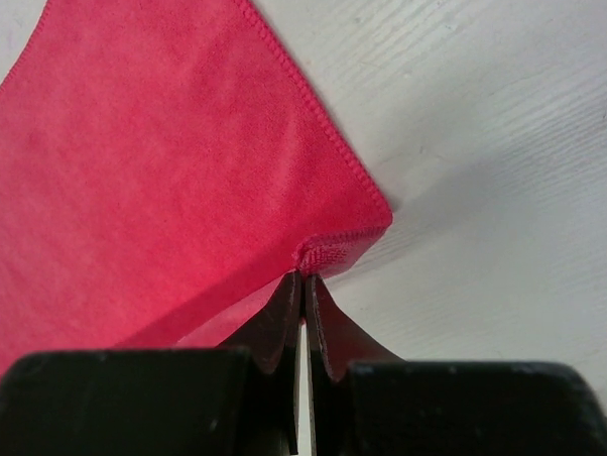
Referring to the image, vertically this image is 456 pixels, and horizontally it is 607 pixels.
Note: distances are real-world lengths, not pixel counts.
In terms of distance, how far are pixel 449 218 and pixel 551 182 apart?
4.5cm

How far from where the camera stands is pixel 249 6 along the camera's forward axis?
0.604 feet

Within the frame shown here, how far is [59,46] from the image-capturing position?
0.232 m

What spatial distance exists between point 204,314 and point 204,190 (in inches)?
3.70

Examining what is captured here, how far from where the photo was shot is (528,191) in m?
0.174

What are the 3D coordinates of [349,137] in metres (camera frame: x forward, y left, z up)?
(0.194, -0.022, 0.044)

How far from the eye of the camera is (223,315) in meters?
0.269

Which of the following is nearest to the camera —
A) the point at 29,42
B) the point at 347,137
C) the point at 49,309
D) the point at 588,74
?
the point at 588,74

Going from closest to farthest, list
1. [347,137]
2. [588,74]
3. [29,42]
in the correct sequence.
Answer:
1. [588,74]
2. [347,137]
3. [29,42]

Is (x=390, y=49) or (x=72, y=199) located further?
(x=72, y=199)

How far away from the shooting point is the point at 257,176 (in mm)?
216

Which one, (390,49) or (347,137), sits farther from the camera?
(347,137)

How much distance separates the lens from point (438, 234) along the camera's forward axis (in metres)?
0.196

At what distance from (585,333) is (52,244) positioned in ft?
1.163

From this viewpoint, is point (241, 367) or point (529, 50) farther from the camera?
point (529, 50)

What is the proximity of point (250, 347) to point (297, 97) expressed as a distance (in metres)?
0.143

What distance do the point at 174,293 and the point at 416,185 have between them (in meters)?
0.179

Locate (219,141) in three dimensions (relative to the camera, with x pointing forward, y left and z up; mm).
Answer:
(217, 46, 47)

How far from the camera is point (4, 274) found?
347 millimetres

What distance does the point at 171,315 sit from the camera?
0.935 feet

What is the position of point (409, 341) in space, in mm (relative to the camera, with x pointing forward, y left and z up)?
(226, -61, -65)

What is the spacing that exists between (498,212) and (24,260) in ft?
1.168

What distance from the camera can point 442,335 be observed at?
0.217 meters
